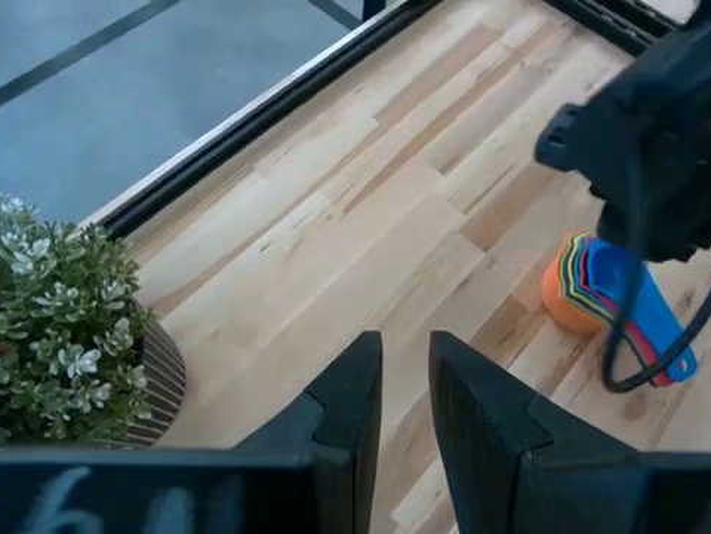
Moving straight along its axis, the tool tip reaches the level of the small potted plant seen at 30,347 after 11.7cm.
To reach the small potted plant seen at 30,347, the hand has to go left.
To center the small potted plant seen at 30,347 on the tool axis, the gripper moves 18.2cm left and 6.4cm down.
